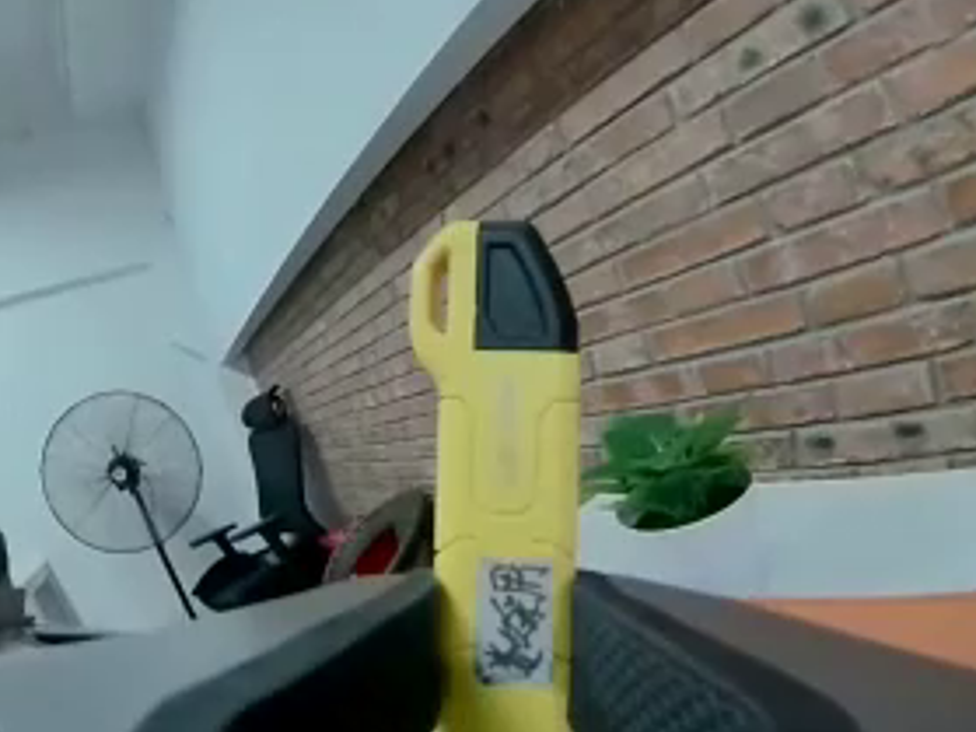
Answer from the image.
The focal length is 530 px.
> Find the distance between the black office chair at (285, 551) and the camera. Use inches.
The picture puts the black office chair at (285, 551) at a depth of 78.4 in.
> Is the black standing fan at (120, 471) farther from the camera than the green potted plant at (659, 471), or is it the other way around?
Of the two, the black standing fan at (120, 471) and the green potted plant at (659, 471), the farther is the black standing fan.
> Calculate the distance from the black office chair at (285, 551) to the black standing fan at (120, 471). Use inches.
The straight-line distance between the black office chair at (285, 551) and the black standing fan at (120, 471) is 42.2 in.
